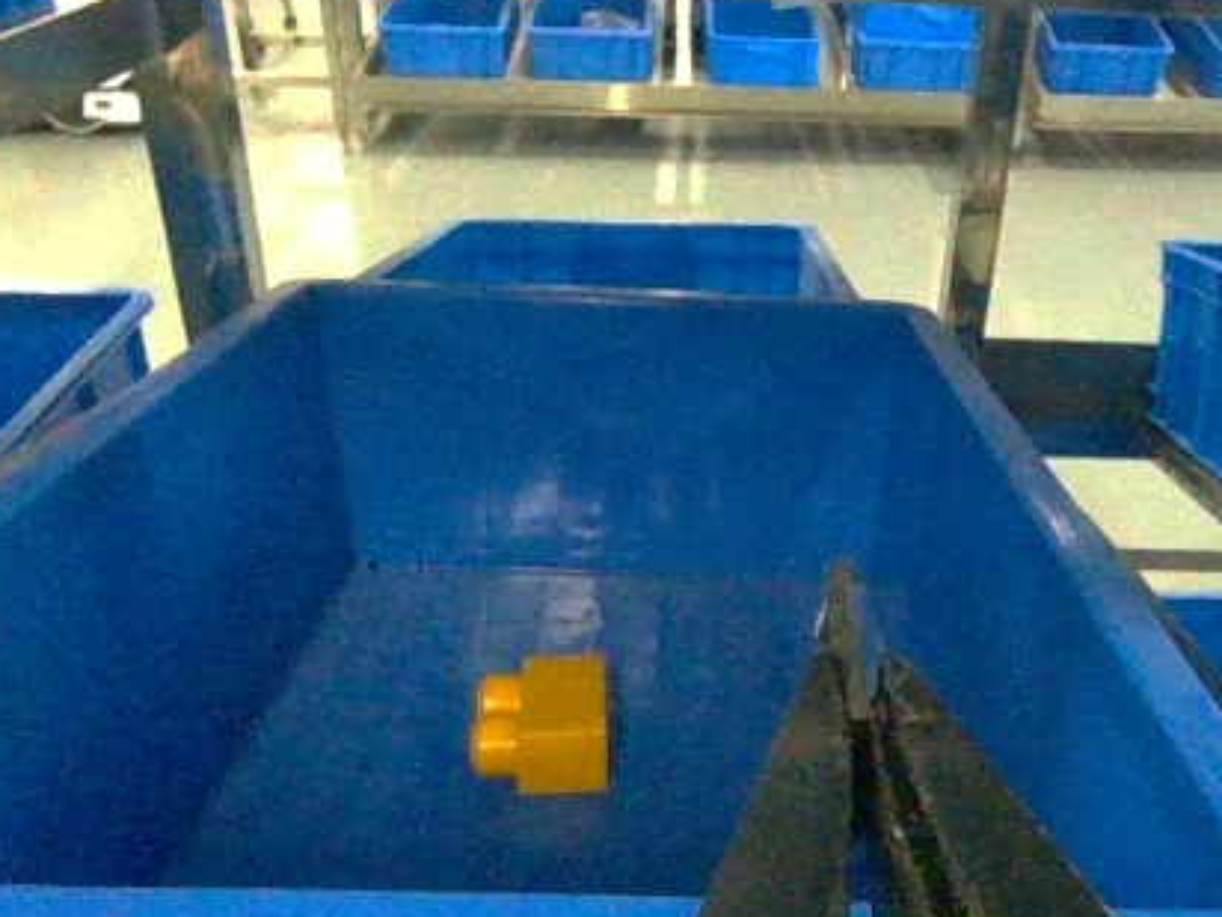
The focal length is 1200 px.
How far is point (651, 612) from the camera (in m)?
0.66
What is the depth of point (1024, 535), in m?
0.41
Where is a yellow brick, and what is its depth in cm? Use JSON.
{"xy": [541, 722], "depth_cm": 51.3}
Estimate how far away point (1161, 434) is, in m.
1.11
